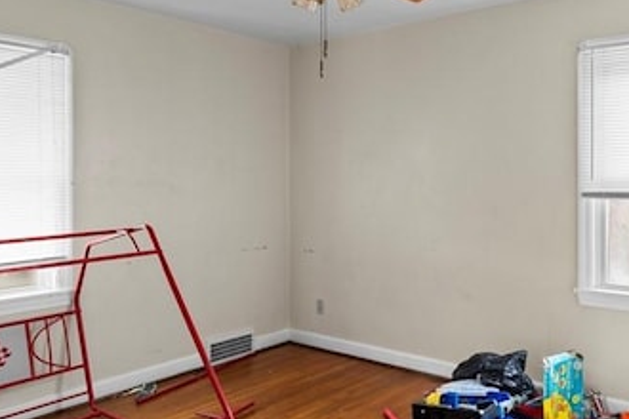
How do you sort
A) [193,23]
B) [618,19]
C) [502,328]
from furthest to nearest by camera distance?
[193,23] → [502,328] → [618,19]

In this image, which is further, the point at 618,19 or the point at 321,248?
the point at 321,248

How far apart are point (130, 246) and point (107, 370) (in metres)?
0.78

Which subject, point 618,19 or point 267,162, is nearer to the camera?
point 618,19

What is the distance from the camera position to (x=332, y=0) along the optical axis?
3592 mm

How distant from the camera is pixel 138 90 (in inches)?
157

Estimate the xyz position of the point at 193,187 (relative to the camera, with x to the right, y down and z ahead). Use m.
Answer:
(-0.83, -0.16, 4.29)

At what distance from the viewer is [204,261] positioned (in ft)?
14.3

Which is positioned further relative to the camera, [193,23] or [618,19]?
[193,23]

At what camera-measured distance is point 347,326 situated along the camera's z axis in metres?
4.50

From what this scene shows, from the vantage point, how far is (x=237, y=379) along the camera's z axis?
4.10 m

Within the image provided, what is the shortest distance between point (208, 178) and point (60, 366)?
1502mm

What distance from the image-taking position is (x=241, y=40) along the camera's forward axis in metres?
4.50

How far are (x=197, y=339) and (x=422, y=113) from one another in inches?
86.3

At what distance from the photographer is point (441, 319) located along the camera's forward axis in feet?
12.7

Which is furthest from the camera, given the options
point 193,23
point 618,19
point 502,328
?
point 193,23

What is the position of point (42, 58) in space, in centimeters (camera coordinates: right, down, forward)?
(-153, -89, 360)

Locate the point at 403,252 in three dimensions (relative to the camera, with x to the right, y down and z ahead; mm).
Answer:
(660, 312, 4091)

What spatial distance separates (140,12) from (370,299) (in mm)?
2553

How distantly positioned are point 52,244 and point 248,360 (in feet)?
5.31

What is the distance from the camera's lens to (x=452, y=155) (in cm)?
373

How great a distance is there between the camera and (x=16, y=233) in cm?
359

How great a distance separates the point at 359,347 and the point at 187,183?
1.76 m
